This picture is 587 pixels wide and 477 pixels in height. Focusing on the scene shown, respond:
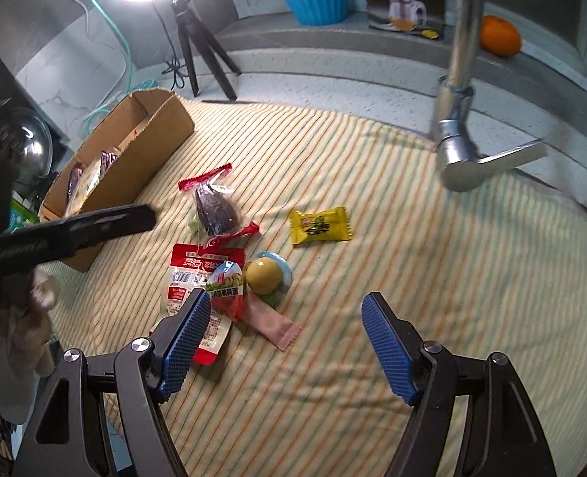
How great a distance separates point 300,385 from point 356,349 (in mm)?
48

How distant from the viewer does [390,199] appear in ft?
0.675

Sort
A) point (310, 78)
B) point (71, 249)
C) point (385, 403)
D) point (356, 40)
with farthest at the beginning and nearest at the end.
1. point (310, 78)
2. point (356, 40)
3. point (385, 403)
4. point (71, 249)

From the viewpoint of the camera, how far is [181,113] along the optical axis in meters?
0.275

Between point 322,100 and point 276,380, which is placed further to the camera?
point 322,100

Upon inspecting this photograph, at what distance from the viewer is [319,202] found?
220 millimetres

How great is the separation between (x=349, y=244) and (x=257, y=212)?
0.085m

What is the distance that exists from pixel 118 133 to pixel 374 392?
495 millimetres

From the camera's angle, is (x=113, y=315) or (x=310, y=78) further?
(x=310, y=78)

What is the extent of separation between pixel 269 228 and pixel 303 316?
3.13 inches

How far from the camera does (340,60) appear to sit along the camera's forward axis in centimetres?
32.1

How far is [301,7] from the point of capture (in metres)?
0.272

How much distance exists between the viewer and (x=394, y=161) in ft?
0.729

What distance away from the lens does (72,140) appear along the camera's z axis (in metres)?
0.464

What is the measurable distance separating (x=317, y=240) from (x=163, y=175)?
0.213 meters

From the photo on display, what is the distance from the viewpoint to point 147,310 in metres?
0.214

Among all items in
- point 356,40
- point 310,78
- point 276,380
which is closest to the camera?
point 276,380

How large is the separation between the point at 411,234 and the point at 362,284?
5.6 cm

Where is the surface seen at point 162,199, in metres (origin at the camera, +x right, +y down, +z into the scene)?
(-0.150, -0.043, 0.264)

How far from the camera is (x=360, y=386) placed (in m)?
0.154

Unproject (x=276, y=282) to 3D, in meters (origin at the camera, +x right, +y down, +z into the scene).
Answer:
(-0.013, 0.033, 0.190)

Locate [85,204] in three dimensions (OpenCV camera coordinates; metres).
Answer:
(-0.231, -0.034, 0.213)
